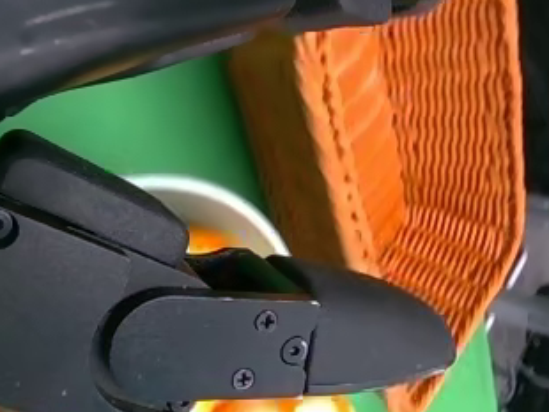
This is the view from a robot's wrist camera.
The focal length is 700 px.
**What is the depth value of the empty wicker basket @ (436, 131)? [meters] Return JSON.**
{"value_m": 0.480}

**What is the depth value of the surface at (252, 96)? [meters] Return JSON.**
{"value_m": 0.350}

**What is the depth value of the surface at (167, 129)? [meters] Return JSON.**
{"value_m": 0.336}

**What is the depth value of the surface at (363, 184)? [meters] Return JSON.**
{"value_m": 0.464}

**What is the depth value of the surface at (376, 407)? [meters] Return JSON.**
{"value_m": 0.571}

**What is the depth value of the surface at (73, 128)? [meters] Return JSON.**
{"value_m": 0.298}

